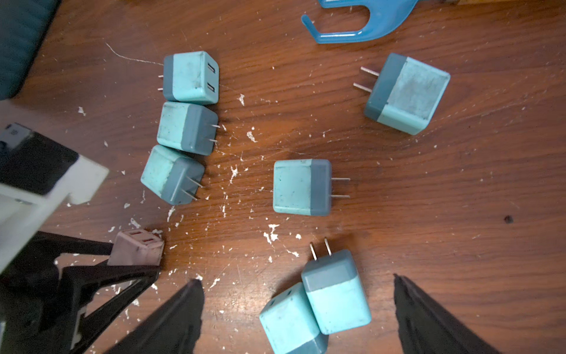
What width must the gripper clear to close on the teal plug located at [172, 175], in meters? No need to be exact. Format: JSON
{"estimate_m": 0.05}
